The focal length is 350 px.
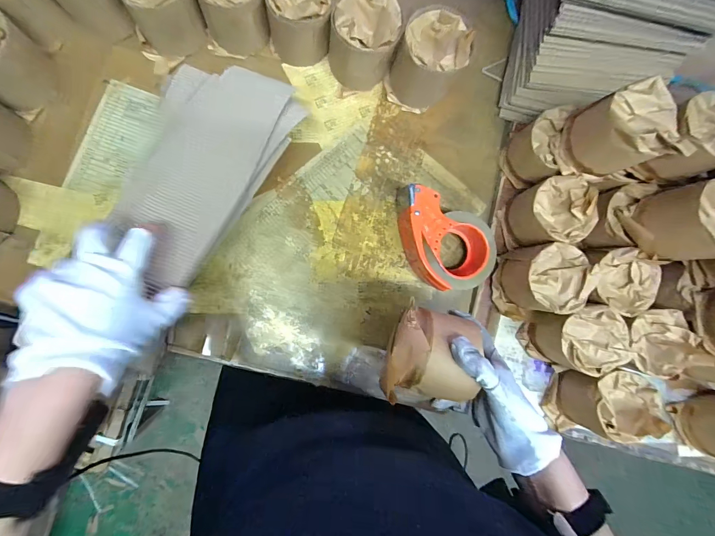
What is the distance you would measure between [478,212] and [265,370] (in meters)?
0.41

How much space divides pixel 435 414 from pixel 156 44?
694mm

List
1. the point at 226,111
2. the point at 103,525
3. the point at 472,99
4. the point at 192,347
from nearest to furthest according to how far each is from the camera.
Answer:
the point at 226,111 < the point at 192,347 < the point at 472,99 < the point at 103,525

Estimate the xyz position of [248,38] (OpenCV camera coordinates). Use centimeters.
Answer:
(-16.6, -35.0, 51.4)

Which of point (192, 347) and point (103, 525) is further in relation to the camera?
point (103, 525)

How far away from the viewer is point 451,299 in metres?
0.56

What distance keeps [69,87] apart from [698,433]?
115.5 cm

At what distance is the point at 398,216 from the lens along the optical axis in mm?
551

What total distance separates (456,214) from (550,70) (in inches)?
10.01

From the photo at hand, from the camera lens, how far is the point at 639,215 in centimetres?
50.6

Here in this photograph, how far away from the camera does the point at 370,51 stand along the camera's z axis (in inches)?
18.52

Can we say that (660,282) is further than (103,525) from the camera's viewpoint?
No

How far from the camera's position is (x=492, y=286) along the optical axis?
56.7cm

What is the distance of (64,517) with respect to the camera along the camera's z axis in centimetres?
120.4

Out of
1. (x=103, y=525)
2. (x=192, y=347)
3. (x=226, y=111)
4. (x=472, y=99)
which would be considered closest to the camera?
(x=226, y=111)

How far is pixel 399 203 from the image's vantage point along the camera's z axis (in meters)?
0.55

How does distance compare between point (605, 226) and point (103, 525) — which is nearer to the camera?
point (605, 226)

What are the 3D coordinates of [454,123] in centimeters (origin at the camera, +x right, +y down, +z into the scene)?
(16.4, -24.9, 60.6)

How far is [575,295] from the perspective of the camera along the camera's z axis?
500mm

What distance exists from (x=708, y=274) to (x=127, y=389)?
114.8cm

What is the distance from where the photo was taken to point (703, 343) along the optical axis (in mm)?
520

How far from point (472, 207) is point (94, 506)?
1579 mm

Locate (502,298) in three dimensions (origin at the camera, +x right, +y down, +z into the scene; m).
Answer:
(0.223, 0.046, 0.565)
